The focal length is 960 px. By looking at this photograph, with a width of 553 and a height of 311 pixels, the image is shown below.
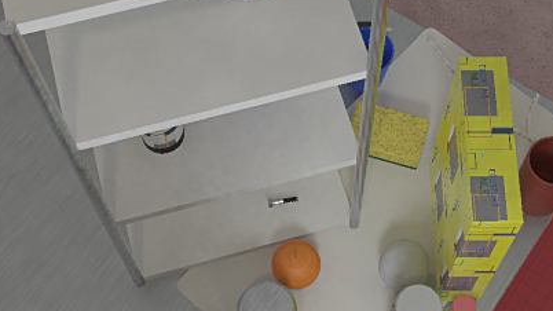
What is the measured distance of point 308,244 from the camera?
1.262 metres

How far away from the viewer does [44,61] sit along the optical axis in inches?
57.02

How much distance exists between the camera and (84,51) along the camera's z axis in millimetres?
957

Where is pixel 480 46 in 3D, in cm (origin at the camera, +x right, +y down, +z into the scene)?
(38.5, -20.6, 179.8)

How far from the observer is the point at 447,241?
1.182 m

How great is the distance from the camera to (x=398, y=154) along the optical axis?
1.333 m

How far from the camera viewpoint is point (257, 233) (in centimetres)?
130.7

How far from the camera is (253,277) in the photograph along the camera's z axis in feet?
4.248

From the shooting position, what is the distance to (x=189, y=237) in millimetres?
1307

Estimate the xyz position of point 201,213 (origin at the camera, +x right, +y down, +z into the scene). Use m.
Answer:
(-0.103, 0.080, 1.321)

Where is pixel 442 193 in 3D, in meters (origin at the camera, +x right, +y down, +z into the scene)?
(0.214, 0.049, 1.229)

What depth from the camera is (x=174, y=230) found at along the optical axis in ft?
4.304
